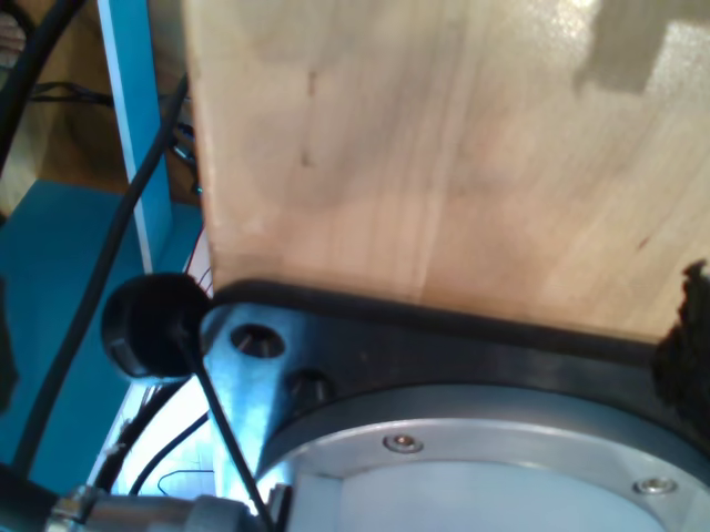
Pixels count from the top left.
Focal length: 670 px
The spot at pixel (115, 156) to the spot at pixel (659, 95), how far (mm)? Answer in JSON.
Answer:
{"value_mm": 1133}
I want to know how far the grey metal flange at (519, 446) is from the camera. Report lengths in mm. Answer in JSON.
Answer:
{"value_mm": 140}
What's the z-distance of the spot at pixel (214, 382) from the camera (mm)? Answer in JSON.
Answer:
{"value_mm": 161}
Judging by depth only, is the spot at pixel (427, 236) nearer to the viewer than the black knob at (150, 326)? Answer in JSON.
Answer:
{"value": true}
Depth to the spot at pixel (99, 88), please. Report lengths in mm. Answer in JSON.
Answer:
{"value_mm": 1010}
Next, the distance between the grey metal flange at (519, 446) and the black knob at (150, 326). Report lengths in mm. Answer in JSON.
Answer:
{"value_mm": 83}
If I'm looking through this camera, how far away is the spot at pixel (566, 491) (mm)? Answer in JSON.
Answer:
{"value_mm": 136}
